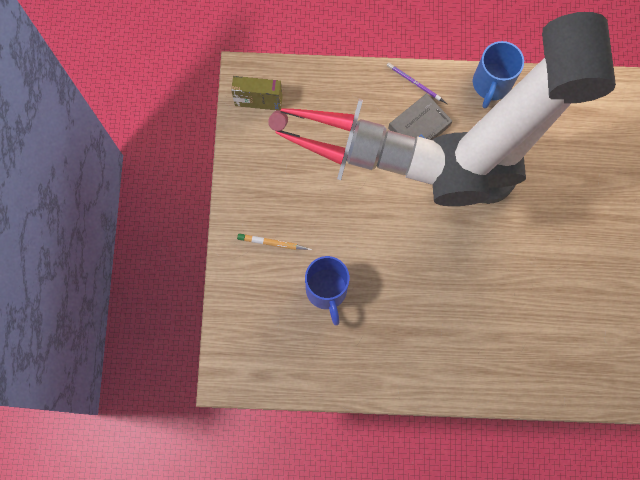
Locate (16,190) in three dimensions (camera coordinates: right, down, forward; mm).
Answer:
(-522, -85, 1442)

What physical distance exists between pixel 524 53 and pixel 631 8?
329 millimetres

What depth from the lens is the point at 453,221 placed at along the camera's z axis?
147.4 centimetres

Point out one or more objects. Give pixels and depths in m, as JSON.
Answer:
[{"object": "box", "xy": [422, 120], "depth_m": 1.489}, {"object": "mug", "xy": [327, 284], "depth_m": 1.442}]

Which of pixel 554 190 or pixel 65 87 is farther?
pixel 65 87

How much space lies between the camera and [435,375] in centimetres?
141.2

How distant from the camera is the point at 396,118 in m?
1.489

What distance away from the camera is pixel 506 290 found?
56.92 inches

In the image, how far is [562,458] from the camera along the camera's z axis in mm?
2018

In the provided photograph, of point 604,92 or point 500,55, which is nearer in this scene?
point 604,92

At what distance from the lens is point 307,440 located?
79.73 inches

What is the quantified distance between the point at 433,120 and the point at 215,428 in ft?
3.194

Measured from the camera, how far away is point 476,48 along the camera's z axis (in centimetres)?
226.4

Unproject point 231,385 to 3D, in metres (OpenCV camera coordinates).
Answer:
(-0.149, 0.244, 1.406)

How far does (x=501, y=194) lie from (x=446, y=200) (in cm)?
29.9

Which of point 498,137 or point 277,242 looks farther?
point 277,242

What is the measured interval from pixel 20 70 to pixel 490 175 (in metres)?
0.815

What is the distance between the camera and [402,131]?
148.4cm
